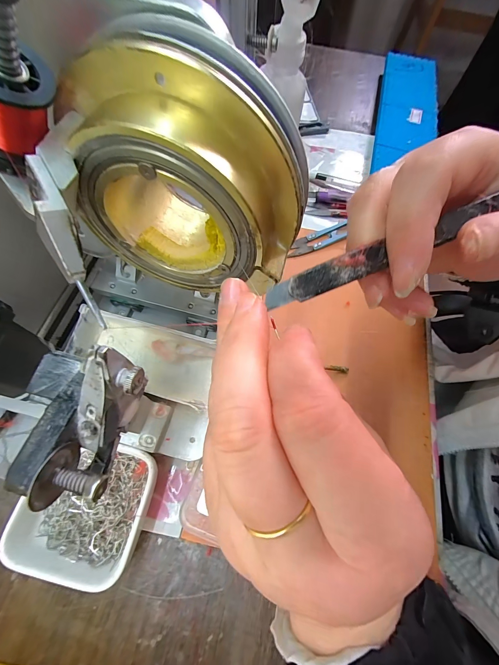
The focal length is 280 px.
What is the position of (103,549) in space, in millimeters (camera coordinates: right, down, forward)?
(-99, 148, 190)

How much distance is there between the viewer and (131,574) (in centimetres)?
19.7

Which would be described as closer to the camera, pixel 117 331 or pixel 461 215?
pixel 461 215

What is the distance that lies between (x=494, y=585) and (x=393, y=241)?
0.845ft

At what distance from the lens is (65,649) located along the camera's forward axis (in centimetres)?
18.0

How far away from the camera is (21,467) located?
101 millimetres

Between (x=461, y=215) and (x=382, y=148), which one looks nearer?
(x=461, y=215)

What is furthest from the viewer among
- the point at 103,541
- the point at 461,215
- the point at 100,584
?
the point at 103,541

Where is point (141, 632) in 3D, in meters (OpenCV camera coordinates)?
(-0.072, 0.199, 0.185)

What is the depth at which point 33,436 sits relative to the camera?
106 millimetres

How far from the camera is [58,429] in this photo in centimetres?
10.8

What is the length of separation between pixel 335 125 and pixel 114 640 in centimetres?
61.0

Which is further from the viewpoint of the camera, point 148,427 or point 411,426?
point 411,426

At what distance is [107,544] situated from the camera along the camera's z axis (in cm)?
19.1

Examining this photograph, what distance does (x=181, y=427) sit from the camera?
218mm

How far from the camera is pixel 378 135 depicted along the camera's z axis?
375 millimetres

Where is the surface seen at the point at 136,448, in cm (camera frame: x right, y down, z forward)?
(-8.2, 8.4, 20.2)

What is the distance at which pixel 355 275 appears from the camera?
0.112m

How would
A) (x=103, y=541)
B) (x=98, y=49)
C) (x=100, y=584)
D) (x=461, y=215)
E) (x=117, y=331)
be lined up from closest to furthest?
(x=98, y=49) < (x=461, y=215) < (x=100, y=584) < (x=103, y=541) < (x=117, y=331)

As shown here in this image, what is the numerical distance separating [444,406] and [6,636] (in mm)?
404

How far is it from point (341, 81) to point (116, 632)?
2.392ft

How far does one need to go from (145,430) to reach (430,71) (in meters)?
0.669

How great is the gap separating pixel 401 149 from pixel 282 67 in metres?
0.188
